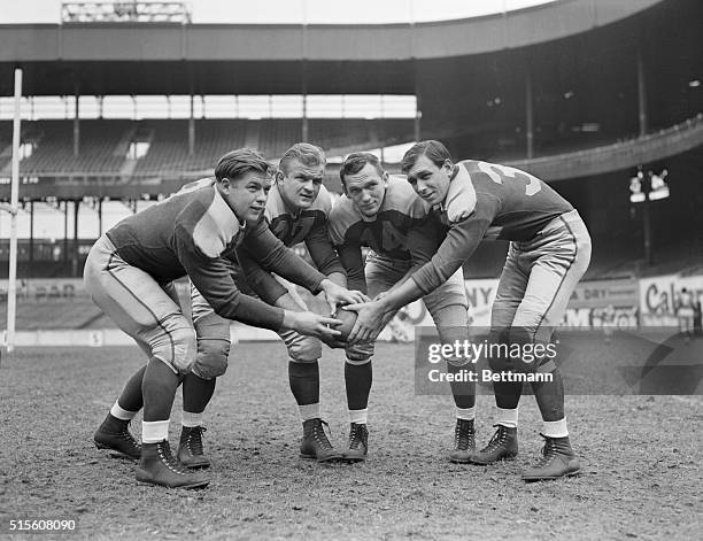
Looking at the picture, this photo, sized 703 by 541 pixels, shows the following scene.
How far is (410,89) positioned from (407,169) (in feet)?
109

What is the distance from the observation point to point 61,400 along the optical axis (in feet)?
26.9

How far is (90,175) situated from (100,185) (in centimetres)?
76

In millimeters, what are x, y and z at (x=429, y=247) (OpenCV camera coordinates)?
(522, -155, 4840)

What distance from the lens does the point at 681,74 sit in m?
29.9

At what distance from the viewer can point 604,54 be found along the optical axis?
1146 inches

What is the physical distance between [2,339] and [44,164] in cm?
1594

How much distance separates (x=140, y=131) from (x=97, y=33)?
22.7ft

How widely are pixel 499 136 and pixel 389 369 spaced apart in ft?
82.0

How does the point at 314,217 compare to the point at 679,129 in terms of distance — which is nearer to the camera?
the point at 314,217

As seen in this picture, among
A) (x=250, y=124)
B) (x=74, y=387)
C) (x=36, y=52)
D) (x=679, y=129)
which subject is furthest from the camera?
(x=250, y=124)

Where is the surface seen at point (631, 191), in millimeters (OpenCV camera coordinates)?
(12212, -3461, 31375)

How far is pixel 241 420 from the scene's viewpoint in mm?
6621

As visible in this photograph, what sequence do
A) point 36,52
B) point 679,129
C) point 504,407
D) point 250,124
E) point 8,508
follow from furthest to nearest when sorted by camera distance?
point 250,124 > point 36,52 > point 679,129 > point 504,407 > point 8,508

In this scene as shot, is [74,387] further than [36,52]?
No

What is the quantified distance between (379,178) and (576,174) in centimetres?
2654

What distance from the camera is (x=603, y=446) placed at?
523 centimetres

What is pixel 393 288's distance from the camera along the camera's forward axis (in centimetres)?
466

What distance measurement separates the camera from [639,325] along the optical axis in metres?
22.6

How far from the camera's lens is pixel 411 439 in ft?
18.2

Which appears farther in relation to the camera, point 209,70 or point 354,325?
point 209,70

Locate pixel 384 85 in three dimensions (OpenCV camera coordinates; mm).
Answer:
(1639, -9257, 35969)

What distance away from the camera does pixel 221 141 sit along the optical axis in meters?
37.2
